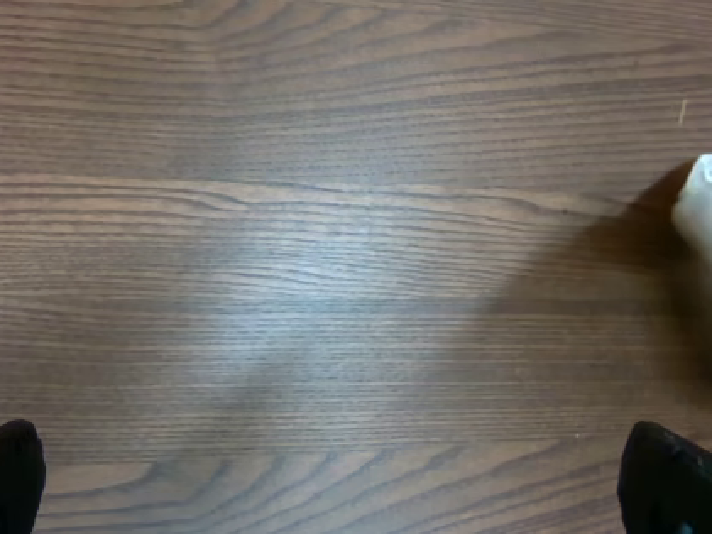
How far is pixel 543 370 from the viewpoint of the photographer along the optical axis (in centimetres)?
36.7

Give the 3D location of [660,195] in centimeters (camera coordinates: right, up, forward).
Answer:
(21.8, 5.2, 40.5)

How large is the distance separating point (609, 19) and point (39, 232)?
0.41 metres

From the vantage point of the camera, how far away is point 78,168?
0.31 meters

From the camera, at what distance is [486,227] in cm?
36.8

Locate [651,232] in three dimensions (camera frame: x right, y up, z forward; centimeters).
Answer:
(20.9, 2.5, 40.0)

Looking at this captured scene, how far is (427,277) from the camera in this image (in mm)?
354

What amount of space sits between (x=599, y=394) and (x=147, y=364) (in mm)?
290

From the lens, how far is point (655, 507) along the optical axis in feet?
0.28

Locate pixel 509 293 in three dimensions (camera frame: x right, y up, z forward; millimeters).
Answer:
(100, -17, 367)

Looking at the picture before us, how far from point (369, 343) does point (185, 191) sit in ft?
0.47

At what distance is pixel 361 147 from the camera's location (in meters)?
0.35

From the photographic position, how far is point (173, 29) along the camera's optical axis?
1.077ft

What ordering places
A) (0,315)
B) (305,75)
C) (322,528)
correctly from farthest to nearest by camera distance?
(305,75)
(322,528)
(0,315)

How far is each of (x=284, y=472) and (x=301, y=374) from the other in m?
0.06

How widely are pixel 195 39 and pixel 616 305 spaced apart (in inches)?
12.91

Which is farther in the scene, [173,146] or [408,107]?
[408,107]

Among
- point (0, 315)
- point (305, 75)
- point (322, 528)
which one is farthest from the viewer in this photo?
point (305, 75)

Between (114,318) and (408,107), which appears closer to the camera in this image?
(114,318)

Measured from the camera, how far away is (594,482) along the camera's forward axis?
14.48 inches

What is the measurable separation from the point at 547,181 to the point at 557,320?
0.09 m

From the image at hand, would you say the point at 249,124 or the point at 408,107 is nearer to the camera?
the point at 249,124

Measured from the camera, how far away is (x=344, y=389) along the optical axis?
33.3cm
